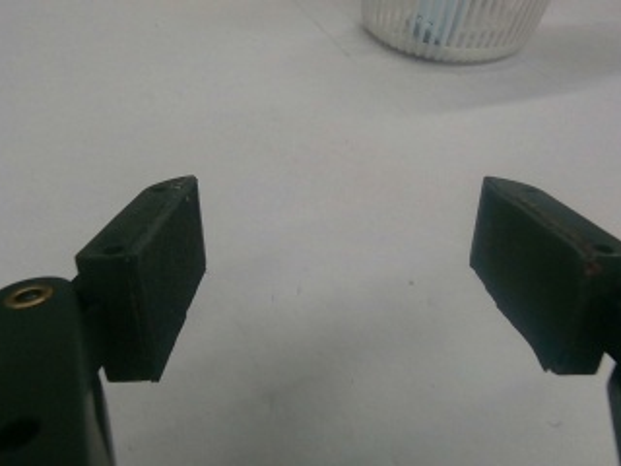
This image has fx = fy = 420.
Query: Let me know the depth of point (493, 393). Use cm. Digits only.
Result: 13.3
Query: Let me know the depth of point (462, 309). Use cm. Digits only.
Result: 15.3
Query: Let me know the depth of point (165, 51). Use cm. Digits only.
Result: 25.8
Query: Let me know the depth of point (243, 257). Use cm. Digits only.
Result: 16.0
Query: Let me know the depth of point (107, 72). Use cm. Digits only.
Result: 23.7
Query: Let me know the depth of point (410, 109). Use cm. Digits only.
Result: 23.8
